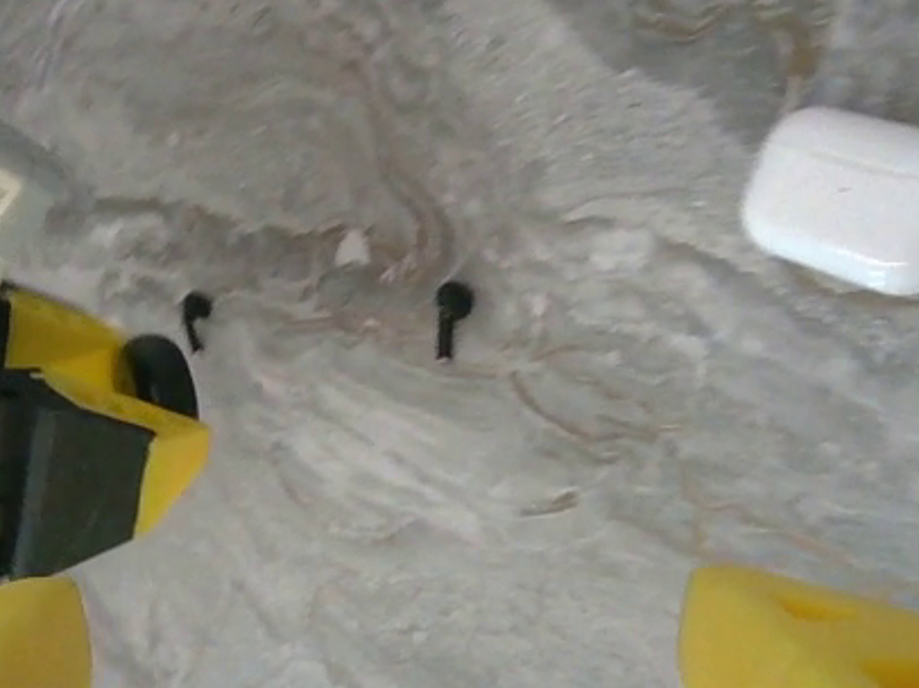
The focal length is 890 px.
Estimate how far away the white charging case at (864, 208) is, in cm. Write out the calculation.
Physical span ~ 4.5 cm
Edges: (841, 280), (893, 123)
Span in the image = sqrt((893 - 841)**2 + (280 - 123)**2) = 165 px
Distance from the camera = focal length * physical span / span in the image = 890 * 4.5 / 165 = 24.3 cm
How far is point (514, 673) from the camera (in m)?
0.31
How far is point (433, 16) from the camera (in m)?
0.39
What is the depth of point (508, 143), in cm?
34.9
